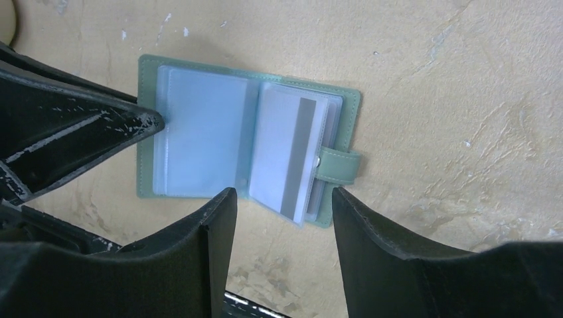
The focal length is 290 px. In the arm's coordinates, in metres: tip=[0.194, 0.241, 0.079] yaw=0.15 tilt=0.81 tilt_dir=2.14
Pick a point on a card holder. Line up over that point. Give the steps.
Card holder: at (257, 124)
Spot straight below the gripper: (313, 175)
Offset right in the picture ≈ -0.045 m
Offset up in the picture ≈ 0.033 m
Picture right, in the arm's axes = (cos(yaw), sin(yaw)) = (cos(0.15), sin(0.15)) = (0.989, 0.149)
Picture up, in the arm's axes = (-sin(yaw), cos(yaw)) = (-0.149, 0.989)
Move = offset right · picture right + offset up · picture up = -0.045 · (0.989, 0.149) + 0.033 · (-0.149, 0.989) = (-0.049, 0.026) m
Goal = tip + move = (0.194, 0.241) + (-0.049, 0.026) = (0.145, 0.267) m
Length of the move = √((-0.049)² + 0.026²) = 0.055 m
Lined up before the move (within 0.02 m)? 0.055 ≥ 0.02, so no
